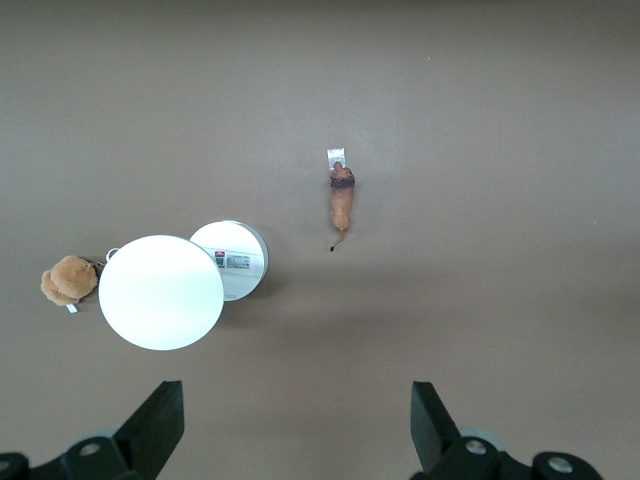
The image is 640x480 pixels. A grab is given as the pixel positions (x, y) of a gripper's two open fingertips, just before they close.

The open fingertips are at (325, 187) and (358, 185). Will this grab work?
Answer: Yes

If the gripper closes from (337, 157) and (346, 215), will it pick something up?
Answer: No

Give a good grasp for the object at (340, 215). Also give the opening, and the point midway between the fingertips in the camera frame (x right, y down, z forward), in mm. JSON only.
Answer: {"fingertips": [[325, 197], [359, 196]], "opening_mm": 49, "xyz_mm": [28, -67, 548]}

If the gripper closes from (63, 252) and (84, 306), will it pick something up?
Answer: Yes

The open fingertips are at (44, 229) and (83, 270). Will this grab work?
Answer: No

